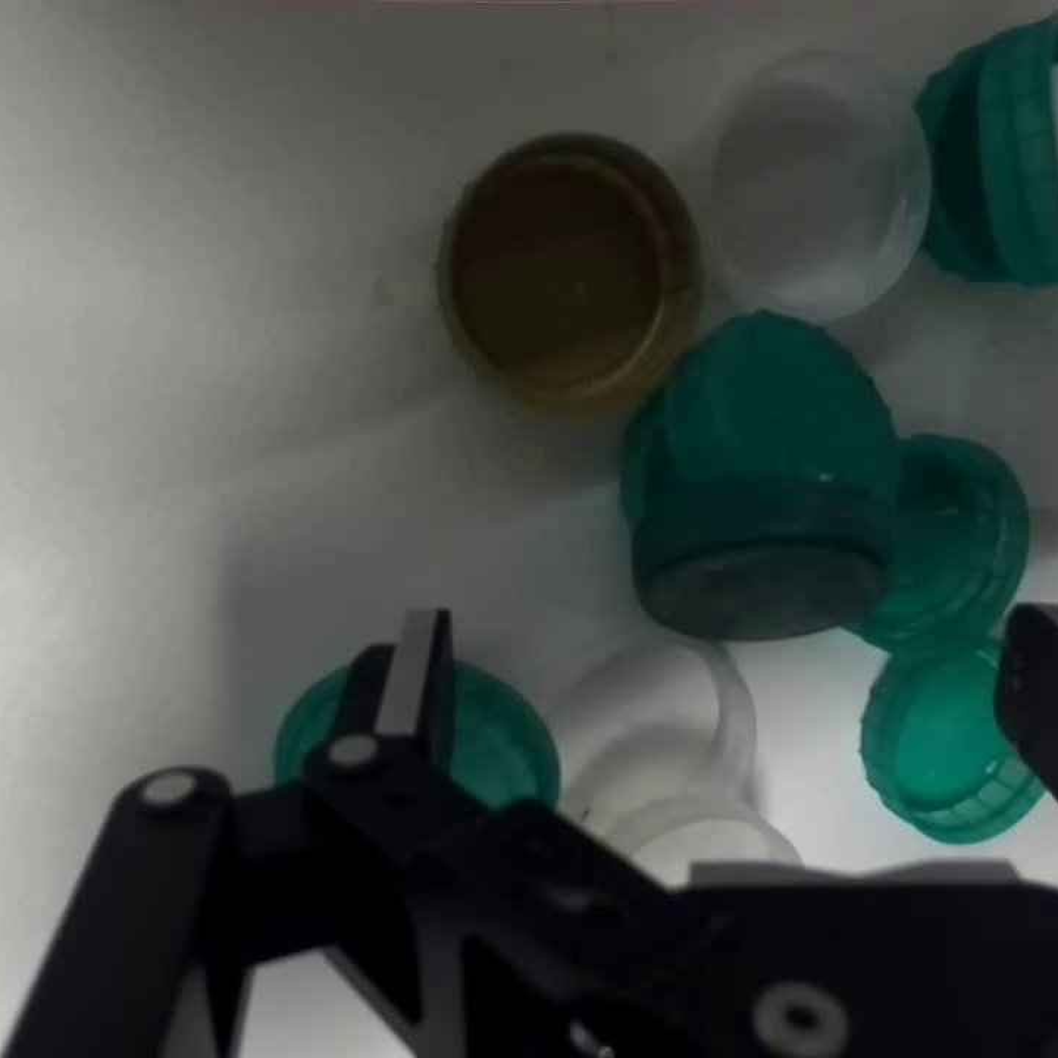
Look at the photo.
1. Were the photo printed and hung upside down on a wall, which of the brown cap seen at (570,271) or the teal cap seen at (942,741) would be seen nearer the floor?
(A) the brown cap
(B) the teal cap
(A)
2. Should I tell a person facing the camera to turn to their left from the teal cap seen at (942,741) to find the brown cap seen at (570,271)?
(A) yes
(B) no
(B)
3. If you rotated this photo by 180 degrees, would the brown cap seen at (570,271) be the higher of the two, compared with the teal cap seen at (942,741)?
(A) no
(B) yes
(A)
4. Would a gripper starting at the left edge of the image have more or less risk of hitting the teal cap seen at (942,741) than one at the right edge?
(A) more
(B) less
(B)
